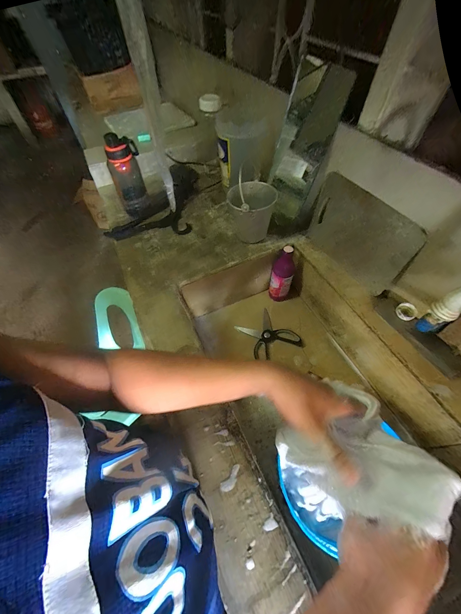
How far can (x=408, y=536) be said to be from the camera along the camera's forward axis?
22.4 centimetres

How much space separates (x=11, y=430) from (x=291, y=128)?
90.4 centimetres

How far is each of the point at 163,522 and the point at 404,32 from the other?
2.588 ft

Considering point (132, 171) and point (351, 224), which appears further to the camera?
point (132, 171)

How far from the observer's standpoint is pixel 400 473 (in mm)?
270

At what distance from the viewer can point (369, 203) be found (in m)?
0.568

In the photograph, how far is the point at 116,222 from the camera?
0.883 meters

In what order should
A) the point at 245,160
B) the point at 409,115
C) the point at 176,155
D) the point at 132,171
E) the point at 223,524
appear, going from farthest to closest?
1. the point at 176,155
2. the point at 245,160
3. the point at 132,171
4. the point at 409,115
5. the point at 223,524

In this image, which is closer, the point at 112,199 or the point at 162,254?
the point at 162,254

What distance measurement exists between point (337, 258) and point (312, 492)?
0.546 metres

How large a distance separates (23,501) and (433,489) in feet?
1.141

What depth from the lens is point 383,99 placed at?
1.583 ft

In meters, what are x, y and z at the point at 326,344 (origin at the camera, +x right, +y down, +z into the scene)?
(0.299, 0.116, 0.757)

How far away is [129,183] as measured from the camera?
76.8cm

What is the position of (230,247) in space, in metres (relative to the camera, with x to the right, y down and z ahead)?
(-0.001, -0.180, 0.728)

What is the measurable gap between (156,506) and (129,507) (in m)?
0.044

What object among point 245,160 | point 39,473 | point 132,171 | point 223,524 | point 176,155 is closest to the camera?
point 39,473

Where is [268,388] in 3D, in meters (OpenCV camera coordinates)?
(0.046, 0.100, 0.297)

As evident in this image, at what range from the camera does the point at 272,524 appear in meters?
0.379

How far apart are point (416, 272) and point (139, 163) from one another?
980 mm

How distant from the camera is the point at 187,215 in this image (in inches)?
33.30

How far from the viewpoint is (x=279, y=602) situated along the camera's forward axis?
0.320 m

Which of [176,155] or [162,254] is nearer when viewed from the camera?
[162,254]
